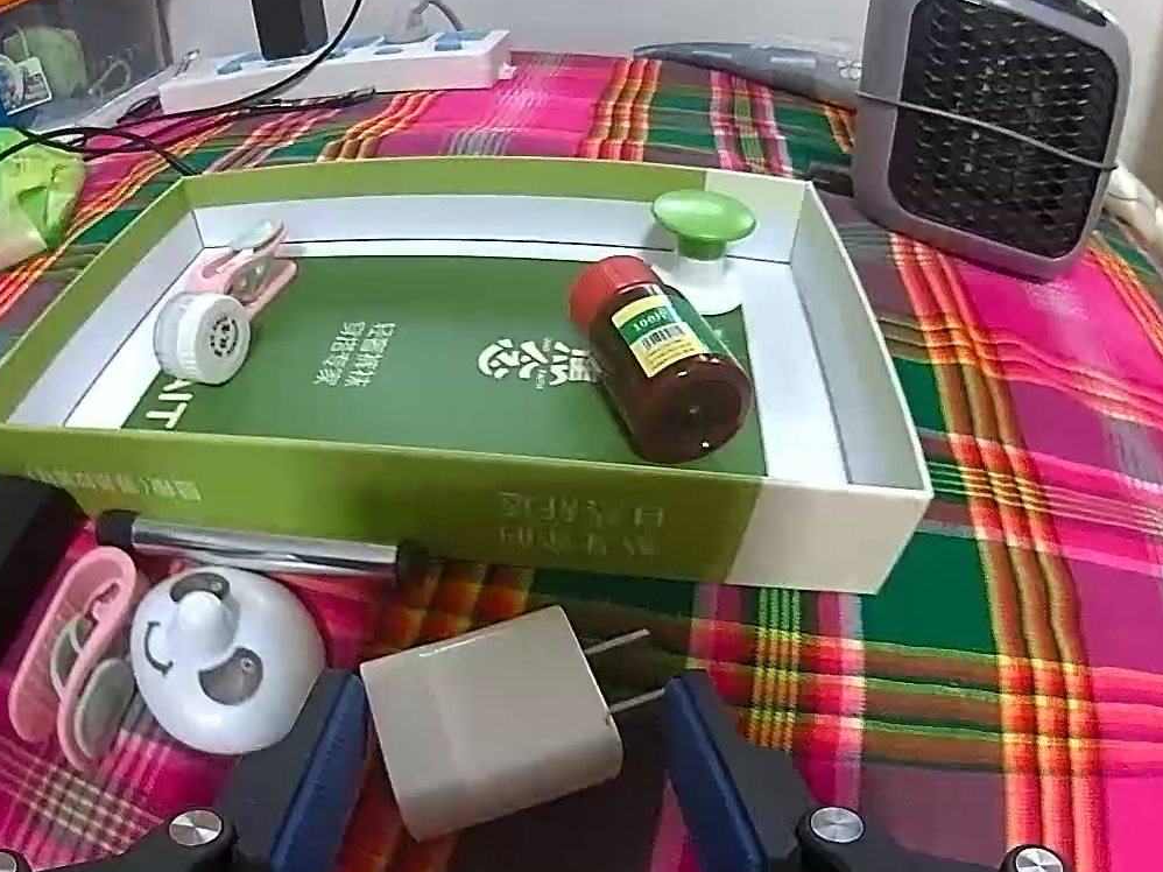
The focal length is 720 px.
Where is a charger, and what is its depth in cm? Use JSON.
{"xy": [491, 735], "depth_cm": 11.6}
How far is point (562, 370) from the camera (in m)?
0.202
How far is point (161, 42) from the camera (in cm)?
56.8
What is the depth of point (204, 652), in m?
0.125
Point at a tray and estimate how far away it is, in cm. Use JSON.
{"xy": [397, 490], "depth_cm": 14.3}
